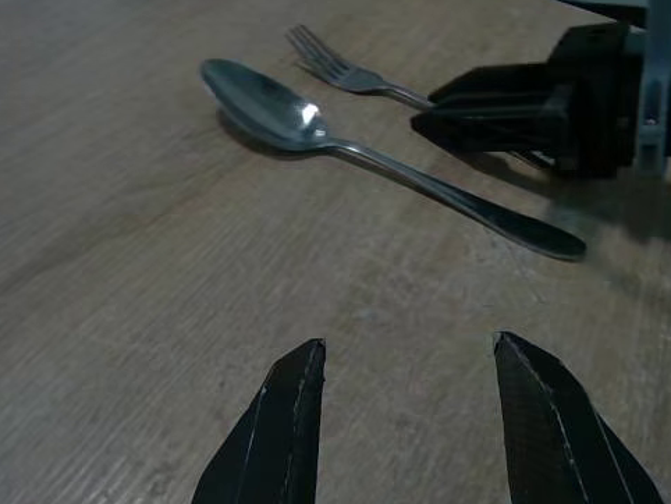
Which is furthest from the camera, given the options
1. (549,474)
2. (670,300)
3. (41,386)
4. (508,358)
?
(670,300)

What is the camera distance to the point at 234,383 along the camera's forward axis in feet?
0.627

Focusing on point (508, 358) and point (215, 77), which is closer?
point (508, 358)

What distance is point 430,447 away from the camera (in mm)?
184

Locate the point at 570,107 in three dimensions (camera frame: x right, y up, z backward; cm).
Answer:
(10.4, 6.4, -25.5)

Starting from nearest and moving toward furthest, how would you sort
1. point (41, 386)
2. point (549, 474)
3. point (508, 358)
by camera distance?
point (549, 474)
point (508, 358)
point (41, 386)

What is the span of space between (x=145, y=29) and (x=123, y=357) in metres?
0.221

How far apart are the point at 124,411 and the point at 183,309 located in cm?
4.2

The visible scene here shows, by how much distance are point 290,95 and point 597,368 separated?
0.191m

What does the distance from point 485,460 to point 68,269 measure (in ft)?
0.531

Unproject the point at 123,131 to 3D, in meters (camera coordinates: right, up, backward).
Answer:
(-0.098, 0.055, -0.270)

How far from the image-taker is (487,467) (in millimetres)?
182

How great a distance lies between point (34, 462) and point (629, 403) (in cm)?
20.0

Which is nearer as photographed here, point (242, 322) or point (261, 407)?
point (261, 407)

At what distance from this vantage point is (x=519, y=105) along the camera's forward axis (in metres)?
0.268

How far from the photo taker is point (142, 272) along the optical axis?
0.217 metres

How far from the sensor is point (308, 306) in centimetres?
21.6

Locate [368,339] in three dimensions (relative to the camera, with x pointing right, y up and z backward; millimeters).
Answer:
(12, -32, -210)

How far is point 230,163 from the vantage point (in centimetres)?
26.5

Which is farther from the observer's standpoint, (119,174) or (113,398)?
(119,174)

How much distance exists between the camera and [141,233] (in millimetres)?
230

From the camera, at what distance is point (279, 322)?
0.210 metres

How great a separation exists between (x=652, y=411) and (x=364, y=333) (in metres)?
0.110
